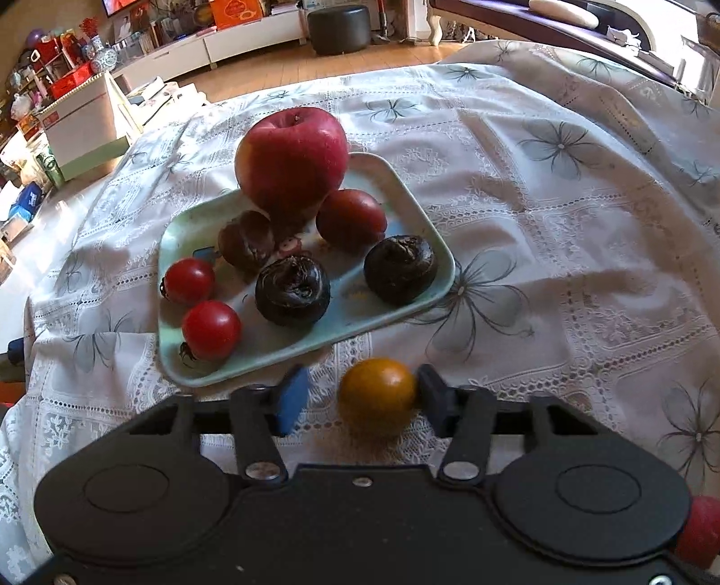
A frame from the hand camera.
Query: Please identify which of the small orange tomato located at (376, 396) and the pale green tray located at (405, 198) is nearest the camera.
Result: the small orange tomato
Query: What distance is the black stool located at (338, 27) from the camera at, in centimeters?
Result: approx. 150.0 centimeters
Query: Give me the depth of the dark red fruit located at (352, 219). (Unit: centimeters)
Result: approx. 19.3 centimeters
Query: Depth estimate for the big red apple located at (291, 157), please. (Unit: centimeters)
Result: approx. 17.9 centimeters
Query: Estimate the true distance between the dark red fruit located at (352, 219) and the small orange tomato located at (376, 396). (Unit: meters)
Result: approx. 0.106 meters
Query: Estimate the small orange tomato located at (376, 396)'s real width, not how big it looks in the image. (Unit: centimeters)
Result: approx. 3.2 centimeters
